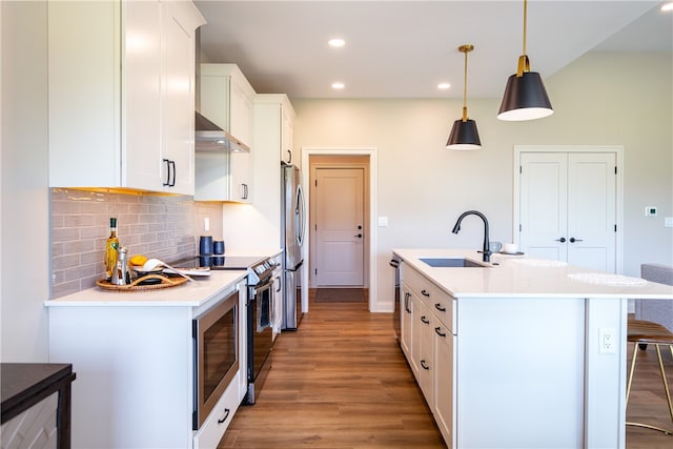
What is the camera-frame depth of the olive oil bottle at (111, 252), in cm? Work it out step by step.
Opposite edges: (115, 217), (108, 279)
Actual size parallel to the image plane ≈ 28.7 cm
Size in pixels = √((115 − 108)² + (279 − 217)²) = 62 px
Focal length ≈ 360 px
Depth = focal length × actual size ÷ size in pixels = 360 × 28.7 ÷ 62 = 166.6 cm
